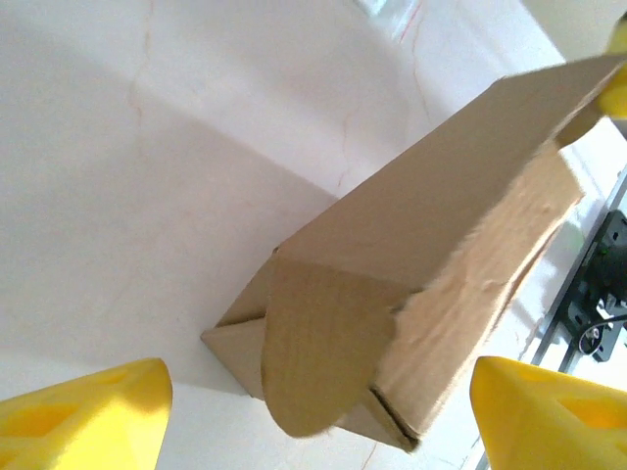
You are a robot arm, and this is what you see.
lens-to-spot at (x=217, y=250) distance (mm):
256
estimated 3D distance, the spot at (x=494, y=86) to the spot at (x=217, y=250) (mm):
184
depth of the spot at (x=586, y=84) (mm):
135
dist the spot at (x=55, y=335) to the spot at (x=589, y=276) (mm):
474
